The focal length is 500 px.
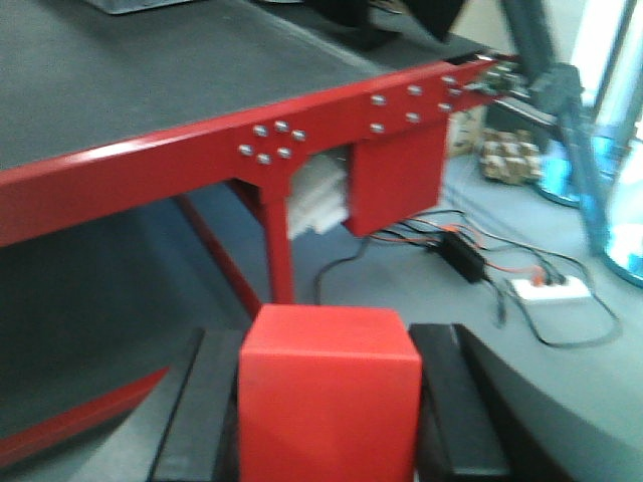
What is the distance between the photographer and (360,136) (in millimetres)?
947

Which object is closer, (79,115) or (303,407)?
(303,407)

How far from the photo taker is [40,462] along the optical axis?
1111 mm

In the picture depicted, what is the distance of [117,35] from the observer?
1.154m

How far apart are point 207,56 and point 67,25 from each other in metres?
0.456

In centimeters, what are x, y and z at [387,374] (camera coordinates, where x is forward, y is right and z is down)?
(9.6, 1.3, 2.9)

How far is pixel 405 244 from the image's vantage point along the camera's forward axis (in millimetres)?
1707

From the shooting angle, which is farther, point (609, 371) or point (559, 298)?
point (559, 298)

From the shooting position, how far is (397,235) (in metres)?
1.746

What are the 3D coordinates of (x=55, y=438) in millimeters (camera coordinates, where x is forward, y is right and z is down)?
(1143, -608, 497)

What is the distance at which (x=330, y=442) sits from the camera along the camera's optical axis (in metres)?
0.098

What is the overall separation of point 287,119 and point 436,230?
105.4 centimetres

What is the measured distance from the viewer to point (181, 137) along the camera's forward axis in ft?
2.481

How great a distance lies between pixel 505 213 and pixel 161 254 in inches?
49.63

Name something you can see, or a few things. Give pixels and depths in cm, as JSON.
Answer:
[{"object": "magnetic block", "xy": [327, 402], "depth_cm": 9.7}]

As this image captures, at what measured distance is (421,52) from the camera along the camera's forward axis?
3.434 feet

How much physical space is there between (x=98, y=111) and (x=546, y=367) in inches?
47.84

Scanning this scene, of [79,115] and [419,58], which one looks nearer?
[79,115]
